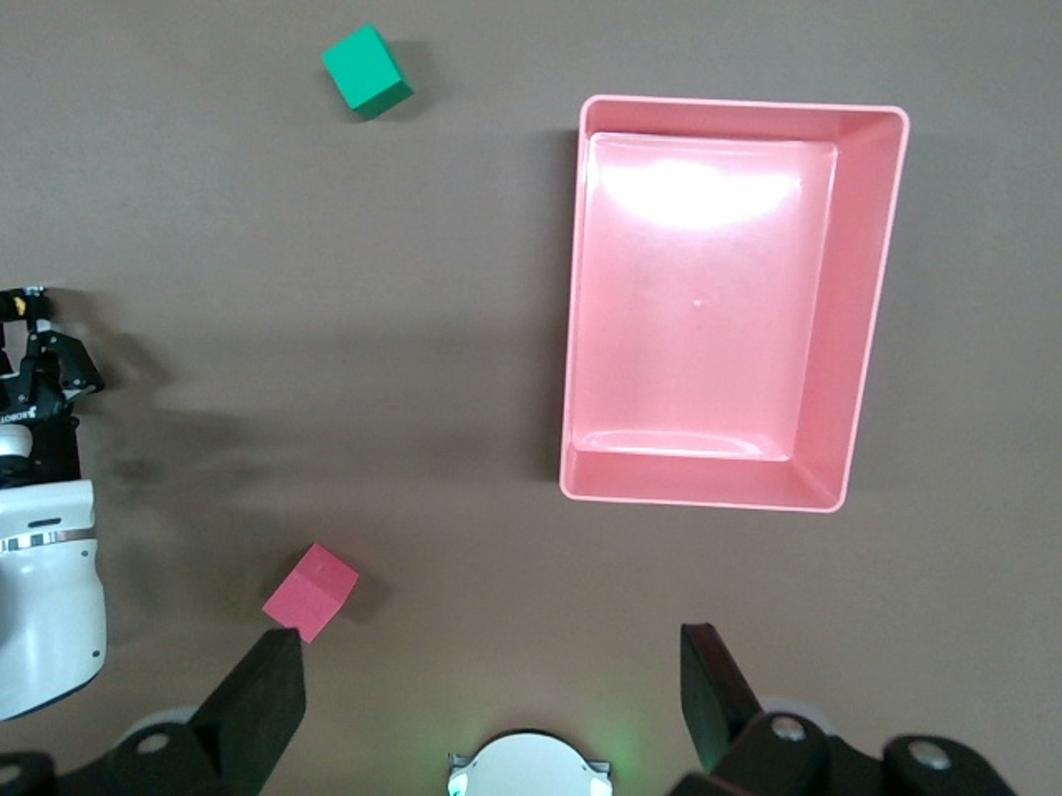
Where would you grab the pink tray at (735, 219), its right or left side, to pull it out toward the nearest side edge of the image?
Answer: right
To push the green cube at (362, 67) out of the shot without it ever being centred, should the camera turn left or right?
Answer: right
